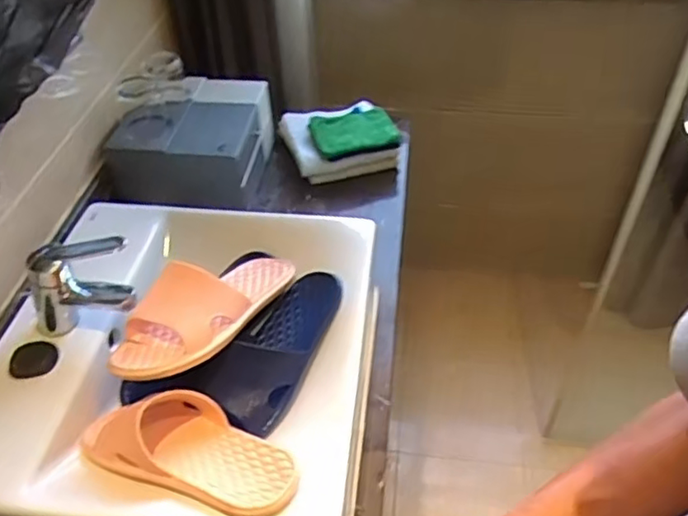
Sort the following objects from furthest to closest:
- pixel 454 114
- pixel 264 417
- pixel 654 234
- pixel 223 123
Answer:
pixel 654 234 > pixel 454 114 > pixel 223 123 > pixel 264 417

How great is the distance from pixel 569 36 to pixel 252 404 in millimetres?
938

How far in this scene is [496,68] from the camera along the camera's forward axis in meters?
1.316

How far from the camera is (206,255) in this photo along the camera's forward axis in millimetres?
866

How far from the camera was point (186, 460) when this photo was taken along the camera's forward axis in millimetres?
635

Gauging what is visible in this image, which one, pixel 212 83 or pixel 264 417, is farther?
pixel 212 83

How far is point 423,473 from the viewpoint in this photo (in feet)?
5.128

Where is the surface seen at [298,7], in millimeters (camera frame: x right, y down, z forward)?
(-88, -482, 1187)

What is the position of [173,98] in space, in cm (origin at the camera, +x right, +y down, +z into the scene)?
(-28.5, -26.7, 103.1)

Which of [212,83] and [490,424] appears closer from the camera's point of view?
[212,83]

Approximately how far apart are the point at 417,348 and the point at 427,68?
96.2 centimetres

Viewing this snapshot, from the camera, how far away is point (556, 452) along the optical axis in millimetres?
1474

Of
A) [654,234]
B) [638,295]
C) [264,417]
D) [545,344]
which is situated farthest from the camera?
[545,344]

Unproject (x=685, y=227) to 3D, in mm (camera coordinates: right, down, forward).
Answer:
(862, -78, 1554)

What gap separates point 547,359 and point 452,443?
1.449 ft

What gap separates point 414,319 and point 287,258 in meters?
1.158

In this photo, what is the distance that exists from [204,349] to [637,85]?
109.1cm

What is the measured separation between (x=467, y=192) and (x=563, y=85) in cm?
39.0

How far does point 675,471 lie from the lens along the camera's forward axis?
391mm

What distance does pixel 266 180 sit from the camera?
1.113 m

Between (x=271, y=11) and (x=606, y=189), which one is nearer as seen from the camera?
(x=271, y=11)

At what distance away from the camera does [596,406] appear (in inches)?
62.60

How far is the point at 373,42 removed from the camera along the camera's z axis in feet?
4.137
